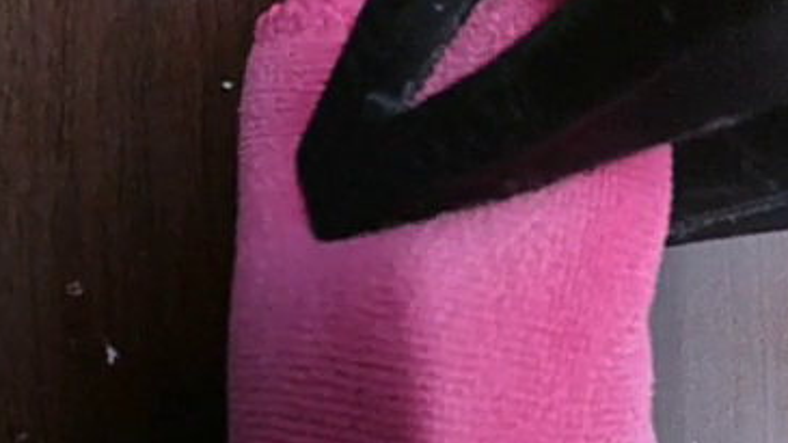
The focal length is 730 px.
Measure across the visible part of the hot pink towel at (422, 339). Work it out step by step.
Actual span: about 4.5 cm
Edge pixels: (231, 340), (648, 338)
Span in the image = sqrt((648 - 231)^2 + (340 - 338)^2) = 417 px
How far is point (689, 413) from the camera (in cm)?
20.7
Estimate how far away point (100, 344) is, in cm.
9.0
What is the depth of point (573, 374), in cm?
7.1
